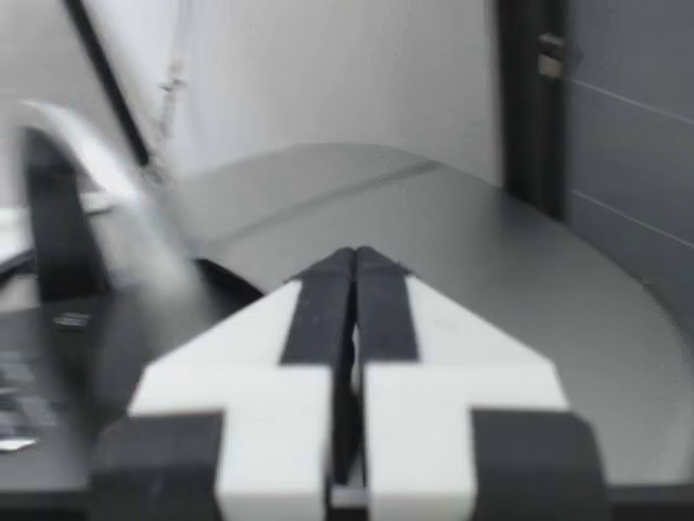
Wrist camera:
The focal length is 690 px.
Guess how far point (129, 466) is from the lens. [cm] The camera is 5.8 cm from point (129, 466).
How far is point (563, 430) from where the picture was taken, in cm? I'd say 6.1 cm.
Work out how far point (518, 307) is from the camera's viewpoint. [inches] Point (518, 307) sits about 8.6 in away.
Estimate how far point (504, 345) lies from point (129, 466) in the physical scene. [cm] Looks like 4.1 cm.
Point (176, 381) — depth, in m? Roughly 0.069 m.
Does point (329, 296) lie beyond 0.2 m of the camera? nope
